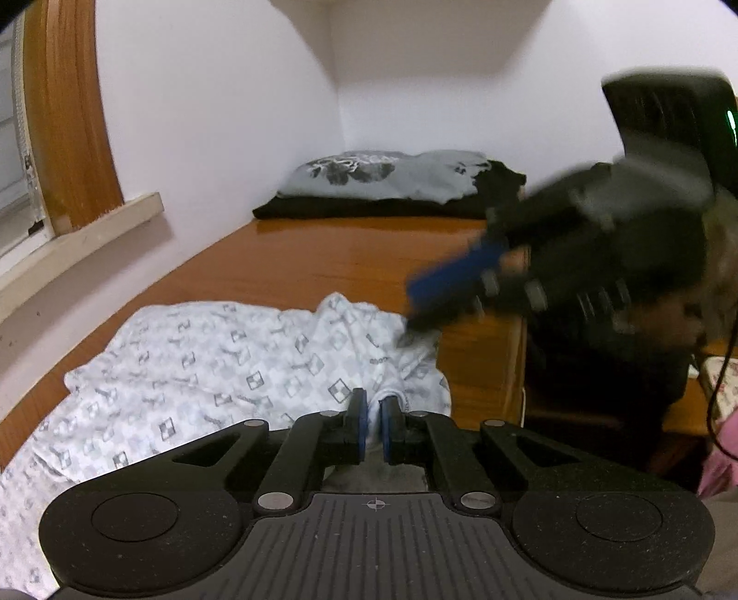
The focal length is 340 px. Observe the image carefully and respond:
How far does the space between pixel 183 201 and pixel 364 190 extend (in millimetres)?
272

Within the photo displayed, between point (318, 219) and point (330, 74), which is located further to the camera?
point (330, 74)

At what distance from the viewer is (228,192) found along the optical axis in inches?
19.25

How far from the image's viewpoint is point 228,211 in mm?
496

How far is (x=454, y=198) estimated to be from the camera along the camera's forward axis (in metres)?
0.451

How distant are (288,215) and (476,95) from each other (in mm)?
474

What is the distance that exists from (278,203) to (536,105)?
1.819 ft

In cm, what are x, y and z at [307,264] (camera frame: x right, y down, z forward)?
(-7.5, -5.2, 37.5)

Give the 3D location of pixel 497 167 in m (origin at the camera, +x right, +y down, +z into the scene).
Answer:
(0.237, -0.283, 0.613)

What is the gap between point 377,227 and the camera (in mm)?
444

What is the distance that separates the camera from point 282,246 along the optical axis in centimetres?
42.9

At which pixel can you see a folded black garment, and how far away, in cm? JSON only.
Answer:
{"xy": [369, 208], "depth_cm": 48.3}

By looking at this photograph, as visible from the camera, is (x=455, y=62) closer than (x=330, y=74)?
Yes

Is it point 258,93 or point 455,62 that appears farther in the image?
point 455,62

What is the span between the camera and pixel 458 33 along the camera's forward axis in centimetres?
54.1

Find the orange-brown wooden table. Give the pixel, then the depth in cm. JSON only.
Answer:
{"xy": [332, 258], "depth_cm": 38.1}

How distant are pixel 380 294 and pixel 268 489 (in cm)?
25.1

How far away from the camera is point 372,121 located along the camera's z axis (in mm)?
735

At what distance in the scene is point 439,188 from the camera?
1.545ft
